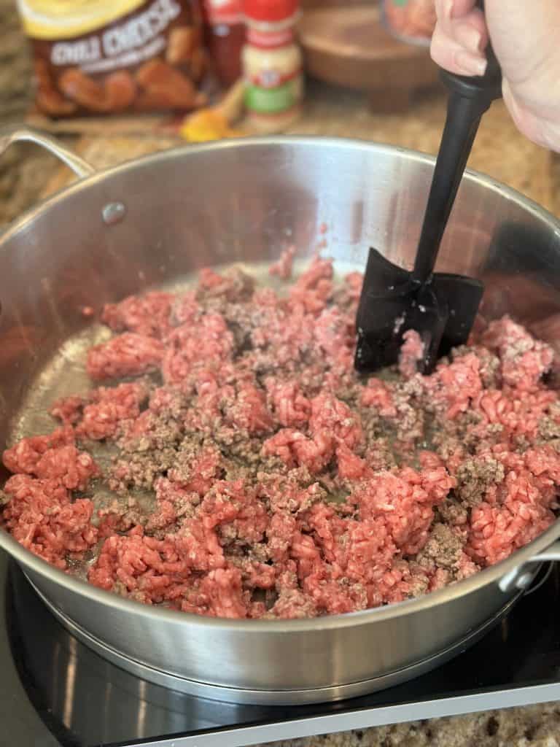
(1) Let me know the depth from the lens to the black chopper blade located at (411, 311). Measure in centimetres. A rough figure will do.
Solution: 60
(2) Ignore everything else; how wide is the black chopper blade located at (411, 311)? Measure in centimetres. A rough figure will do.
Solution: 7
